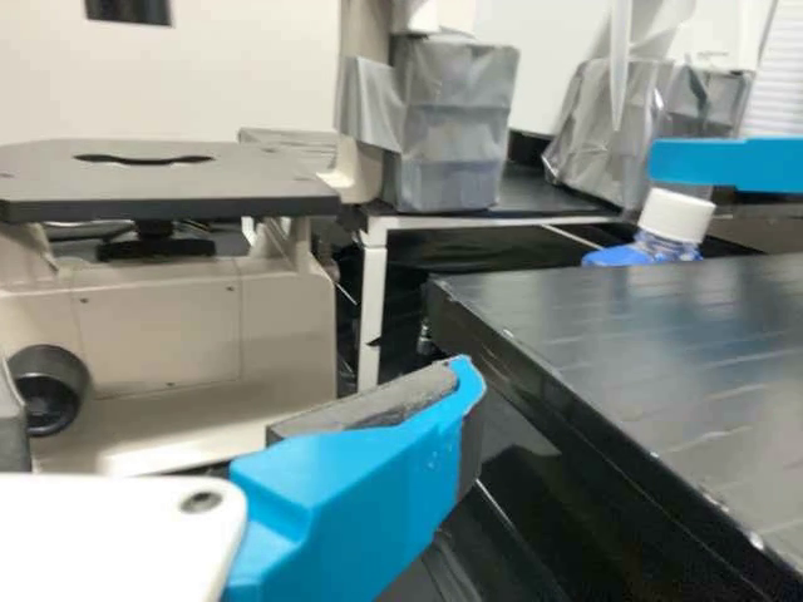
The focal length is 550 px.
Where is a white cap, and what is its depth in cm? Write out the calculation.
Location: (675, 216)
Opposite edges: (669, 239), (682, 194)
Apparent size = √((682 - 669)² + (239 - 194)²) = 47 px
Actual size ≈ 3.1 cm
Depth = focal length × actual size / apparent size = 550 × 3.1 / 47 = 36.3 cm
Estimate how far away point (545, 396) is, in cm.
19.0
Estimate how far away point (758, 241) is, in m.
0.685
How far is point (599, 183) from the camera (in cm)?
46.5
